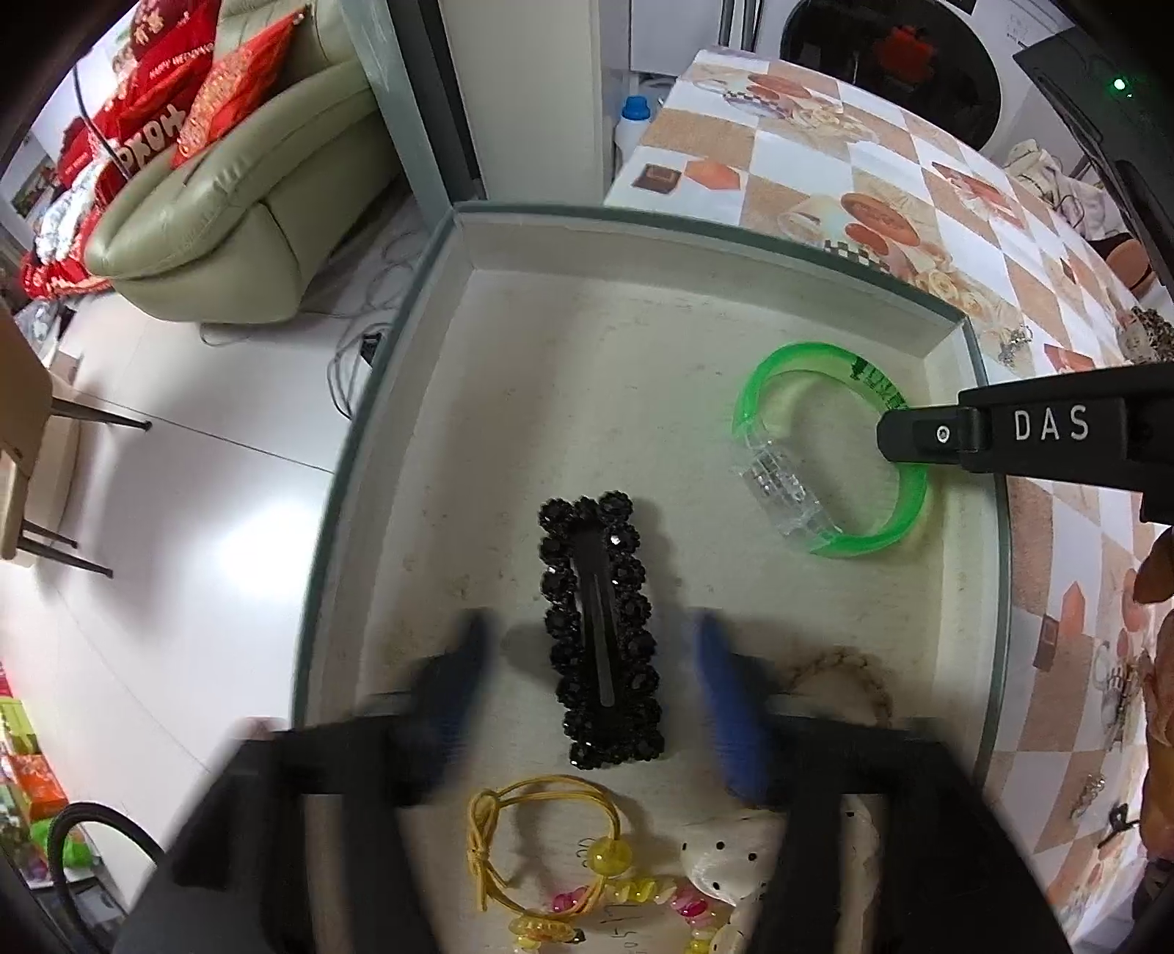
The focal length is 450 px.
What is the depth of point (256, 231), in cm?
46.3
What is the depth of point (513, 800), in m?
0.11
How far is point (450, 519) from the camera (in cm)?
14.0
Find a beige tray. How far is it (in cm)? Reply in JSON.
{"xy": [569, 352], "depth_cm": 15.5}
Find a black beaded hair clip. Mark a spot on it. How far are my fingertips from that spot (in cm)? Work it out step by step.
Where the fingertips would meet: at (591, 620), depth ≈ 13.1 cm
Black beaded hair clip: at (593, 577), depth ≈ 12.6 cm
Ahead = object depth - fingertip depth = 12.6 - 13.1 = -0.5 cm
Right of the fingertips ≈ 0.0 cm
Down from the fingertips ≈ -1.4 cm
Total distance = sqrt(ahead^2 + right^2 + down^2) = sqrt((-0.5)^2 + 0.0^2 + (-1.4)^2) = 1.5 cm
